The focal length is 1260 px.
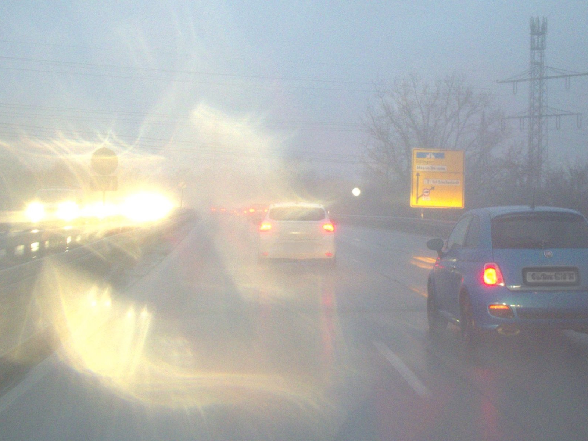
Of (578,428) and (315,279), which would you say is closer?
(578,428)

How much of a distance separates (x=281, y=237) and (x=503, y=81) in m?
46.3

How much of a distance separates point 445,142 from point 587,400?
59850 mm

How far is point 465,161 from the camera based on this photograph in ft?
233

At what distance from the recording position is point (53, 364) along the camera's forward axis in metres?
11.6

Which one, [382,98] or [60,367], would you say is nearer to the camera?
[60,367]

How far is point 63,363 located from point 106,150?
76.4 feet

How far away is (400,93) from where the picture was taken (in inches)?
2794

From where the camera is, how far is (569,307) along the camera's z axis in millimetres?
11633

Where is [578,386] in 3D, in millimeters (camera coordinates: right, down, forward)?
(2589, 1499, 11526)

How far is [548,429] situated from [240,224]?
49.5 feet

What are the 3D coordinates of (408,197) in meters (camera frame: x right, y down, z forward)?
(6.45, -1.26, 71.13)

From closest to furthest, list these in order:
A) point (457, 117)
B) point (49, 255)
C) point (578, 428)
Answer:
1. point (578, 428)
2. point (49, 255)
3. point (457, 117)

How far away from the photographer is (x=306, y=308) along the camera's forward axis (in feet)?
85.7

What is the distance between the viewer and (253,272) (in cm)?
2591

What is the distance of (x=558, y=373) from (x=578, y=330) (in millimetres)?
430

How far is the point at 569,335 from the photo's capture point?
11.6 meters

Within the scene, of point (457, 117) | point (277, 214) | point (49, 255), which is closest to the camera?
point (49, 255)

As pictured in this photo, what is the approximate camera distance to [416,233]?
7112 centimetres

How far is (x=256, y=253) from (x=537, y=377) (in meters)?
15.0

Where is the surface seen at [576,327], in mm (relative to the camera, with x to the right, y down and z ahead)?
(2600, 978, 11643)

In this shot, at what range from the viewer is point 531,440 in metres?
11.5

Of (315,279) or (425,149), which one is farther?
(425,149)
